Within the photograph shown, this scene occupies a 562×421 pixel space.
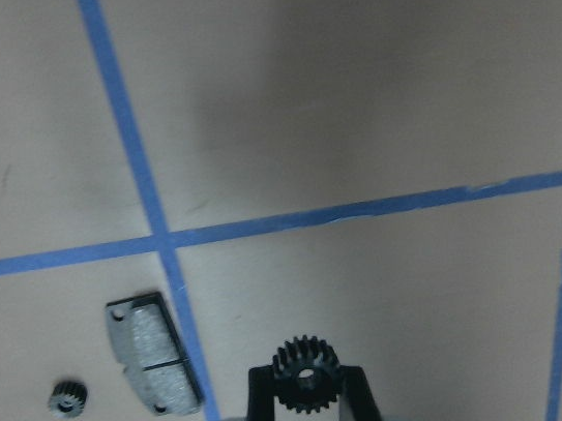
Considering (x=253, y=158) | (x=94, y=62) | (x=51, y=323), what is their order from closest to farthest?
(x=94, y=62), (x=253, y=158), (x=51, y=323)

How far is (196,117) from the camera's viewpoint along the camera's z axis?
0.816 ft

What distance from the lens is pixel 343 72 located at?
0.817 feet

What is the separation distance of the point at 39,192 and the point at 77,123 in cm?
4.4

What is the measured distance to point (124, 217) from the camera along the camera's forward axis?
26.4 centimetres

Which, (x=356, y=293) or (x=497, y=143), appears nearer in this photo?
(x=497, y=143)

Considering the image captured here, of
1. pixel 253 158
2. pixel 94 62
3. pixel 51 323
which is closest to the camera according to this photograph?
pixel 94 62

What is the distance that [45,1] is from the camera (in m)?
0.222

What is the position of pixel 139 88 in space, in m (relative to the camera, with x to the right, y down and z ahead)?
(-0.071, -0.061, 0.241)

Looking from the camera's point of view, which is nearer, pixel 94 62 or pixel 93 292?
pixel 94 62

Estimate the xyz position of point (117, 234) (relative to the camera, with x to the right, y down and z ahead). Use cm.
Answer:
(-9.2, 1.3, 26.7)

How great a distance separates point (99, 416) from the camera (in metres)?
0.311

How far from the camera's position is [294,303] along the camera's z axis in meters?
0.296

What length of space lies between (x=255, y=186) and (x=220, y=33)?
0.080m

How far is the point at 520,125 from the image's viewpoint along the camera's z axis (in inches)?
10.63

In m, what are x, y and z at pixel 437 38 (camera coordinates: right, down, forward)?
(0.079, -0.087, 0.248)

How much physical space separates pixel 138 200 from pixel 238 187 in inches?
2.18

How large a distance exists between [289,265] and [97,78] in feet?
0.477

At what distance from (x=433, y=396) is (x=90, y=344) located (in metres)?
0.234

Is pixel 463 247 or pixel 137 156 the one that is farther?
pixel 463 247

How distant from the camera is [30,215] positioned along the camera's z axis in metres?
0.257

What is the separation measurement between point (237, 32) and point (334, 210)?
109 mm

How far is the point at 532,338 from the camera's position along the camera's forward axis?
0.327 m
